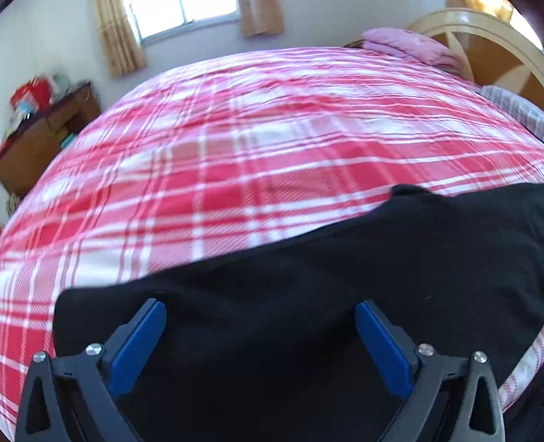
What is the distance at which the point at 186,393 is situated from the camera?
0.251 ft

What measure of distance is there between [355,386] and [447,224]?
5.42 inches

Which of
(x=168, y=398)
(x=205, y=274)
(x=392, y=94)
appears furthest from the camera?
(x=392, y=94)

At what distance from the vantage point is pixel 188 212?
0.180 metres

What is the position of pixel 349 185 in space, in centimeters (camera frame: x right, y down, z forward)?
(6.7, -3.1, 18.8)

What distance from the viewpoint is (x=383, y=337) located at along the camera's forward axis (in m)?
0.071

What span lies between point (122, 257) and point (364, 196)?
202 mm

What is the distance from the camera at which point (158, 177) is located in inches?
8.75

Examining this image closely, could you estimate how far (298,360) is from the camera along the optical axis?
8.8 cm

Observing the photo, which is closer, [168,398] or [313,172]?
[168,398]

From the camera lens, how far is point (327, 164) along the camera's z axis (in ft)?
0.690

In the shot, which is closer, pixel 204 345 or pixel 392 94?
pixel 204 345

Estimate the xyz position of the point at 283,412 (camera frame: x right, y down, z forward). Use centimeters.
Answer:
(0.7, 8.4, 7.4)

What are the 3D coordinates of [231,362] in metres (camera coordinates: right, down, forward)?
(-0.017, 0.062, 0.086)

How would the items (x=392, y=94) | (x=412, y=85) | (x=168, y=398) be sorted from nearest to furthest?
(x=168, y=398) < (x=392, y=94) < (x=412, y=85)

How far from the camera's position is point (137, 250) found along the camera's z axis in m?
0.155

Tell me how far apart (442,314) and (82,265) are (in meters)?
0.266

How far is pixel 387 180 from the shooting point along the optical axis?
18.9 centimetres

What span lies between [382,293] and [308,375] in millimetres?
58

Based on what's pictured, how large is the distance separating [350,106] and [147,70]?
2.244 metres

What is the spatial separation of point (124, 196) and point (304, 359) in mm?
226

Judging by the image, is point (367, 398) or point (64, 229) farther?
point (64, 229)

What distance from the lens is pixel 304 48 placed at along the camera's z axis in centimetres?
107.6
